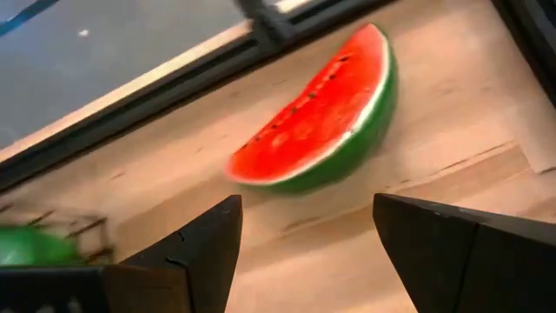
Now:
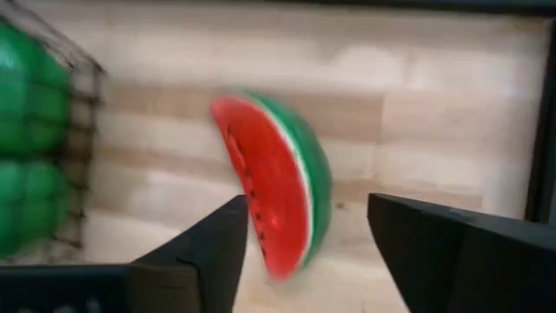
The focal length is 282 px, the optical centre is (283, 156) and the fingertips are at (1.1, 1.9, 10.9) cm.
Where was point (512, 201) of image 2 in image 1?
[550, 134]
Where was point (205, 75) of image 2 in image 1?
[199, 170]
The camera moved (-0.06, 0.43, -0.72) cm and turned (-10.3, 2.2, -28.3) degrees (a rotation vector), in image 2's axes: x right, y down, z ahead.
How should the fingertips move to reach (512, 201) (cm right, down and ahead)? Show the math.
In image 1: (550, 134)
Lens distortion: small
With the camera's turn undone = (550, 134) rotated by (10.3, -2.2, 28.3) degrees = (519, 208)
Disparity in x = 519 - 512 = 7 px, too small to triangulate
Estimated depth ≈ 19.0 cm
Right of the camera ≈ 15.6 cm
Down from the camera ≈ 3.1 cm
From the fingertips = (right, down, depth) - fingertips = (15.6, 3.1, 19.0) - (1.1, 1.9, 10.9) = (14.5, 1.2, 8.1) cm
Between the fingers? no
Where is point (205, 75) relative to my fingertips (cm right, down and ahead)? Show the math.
In image 1: (199, 170)
Lens distortion: small
With the camera's turn undone = (199, 170) rotated by (10.3, -2.2, 28.3) degrees = (202, 75)
Disparity in x = 202 - 205 = -3 px, too small to triangulate
Estimated depth ≈ 22.8 cm
Right of the camera = (x - centre x) · depth / focal length = (205 - 283) · 22.8 / 282 = -6.3 cm
Down from the camera = (y - centre y) · depth / focal length = (75 - 156) · 22.8 / 282 = -6.5 cm
From the fingertips = (right, down, depth) - fingertips = (-6.3, -6.5, 22.8) - (1.1, 1.9, 10.9) = (-7.4, -8.4, 11.9) cm
Between the fingers? no
